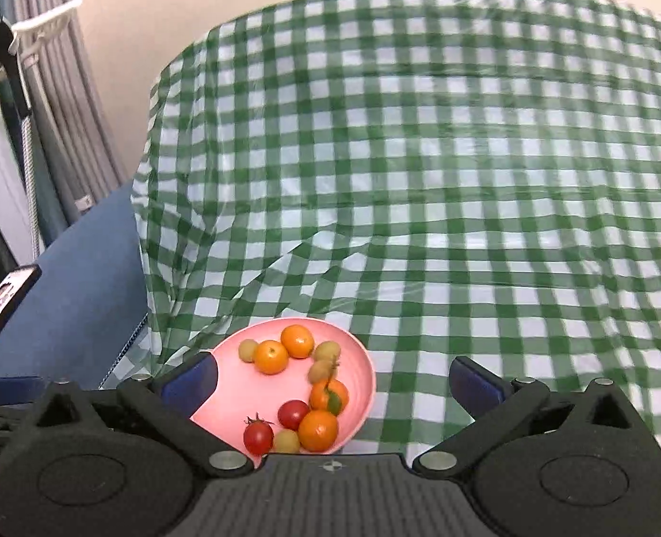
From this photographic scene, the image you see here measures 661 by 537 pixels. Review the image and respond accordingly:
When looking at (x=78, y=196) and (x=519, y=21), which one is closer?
(x=519, y=21)

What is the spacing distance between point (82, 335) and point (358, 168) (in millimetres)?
494

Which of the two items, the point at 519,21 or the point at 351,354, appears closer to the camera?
the point at 351,354

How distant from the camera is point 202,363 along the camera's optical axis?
120 mm

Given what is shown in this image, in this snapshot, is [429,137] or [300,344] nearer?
[300,344]

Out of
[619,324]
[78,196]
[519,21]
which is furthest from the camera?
[78,196]

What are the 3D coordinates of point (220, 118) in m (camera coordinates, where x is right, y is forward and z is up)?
(-0.208, 0.607, 0.283)

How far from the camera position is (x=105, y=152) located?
2.937ft

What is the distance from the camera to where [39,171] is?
0.65 meters

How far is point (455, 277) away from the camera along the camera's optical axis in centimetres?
47.0

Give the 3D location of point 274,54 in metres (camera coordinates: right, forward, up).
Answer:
(-0.106, 0.576, 0.401)

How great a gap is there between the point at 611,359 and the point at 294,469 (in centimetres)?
41.4

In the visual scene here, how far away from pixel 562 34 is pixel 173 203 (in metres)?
0.78

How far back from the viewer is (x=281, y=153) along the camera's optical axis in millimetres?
612

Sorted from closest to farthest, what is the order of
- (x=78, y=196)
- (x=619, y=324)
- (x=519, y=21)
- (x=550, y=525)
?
(x=550, y=525), (x=619, y=324), (x=519, y=21), (x=78, y=196)

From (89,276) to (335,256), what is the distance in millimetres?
360

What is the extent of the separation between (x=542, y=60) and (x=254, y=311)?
26.24 inches

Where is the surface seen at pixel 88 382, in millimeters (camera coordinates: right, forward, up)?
(-286, 335, -133)

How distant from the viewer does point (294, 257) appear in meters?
0.55

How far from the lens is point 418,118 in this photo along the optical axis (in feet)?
1.85

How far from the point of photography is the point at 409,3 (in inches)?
19.87

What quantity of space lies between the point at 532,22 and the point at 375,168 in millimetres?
436

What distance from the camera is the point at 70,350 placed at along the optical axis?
0.32 metres
